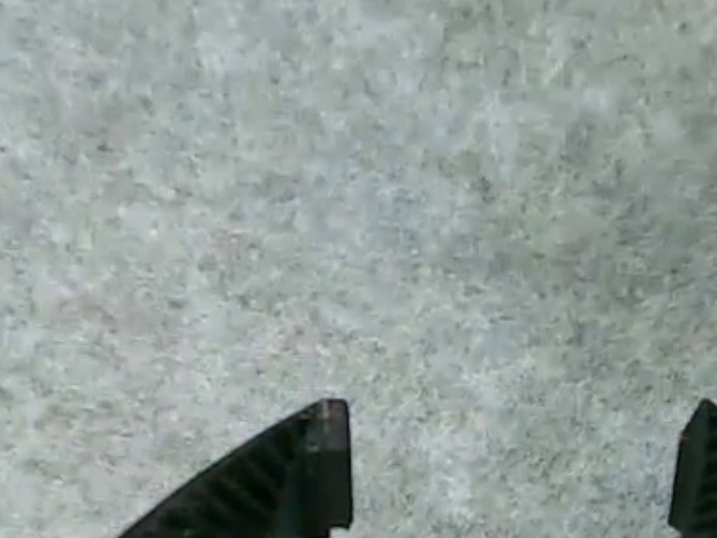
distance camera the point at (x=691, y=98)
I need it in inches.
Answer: 5.9 inches
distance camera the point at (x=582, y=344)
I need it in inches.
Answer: 6.5 inches
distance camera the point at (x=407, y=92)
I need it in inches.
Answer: 6.1 inches
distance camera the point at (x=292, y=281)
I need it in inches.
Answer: 6.6 inches
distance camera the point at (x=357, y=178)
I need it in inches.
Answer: 6.3 inches
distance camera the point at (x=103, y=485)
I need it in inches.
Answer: 7.3 inches
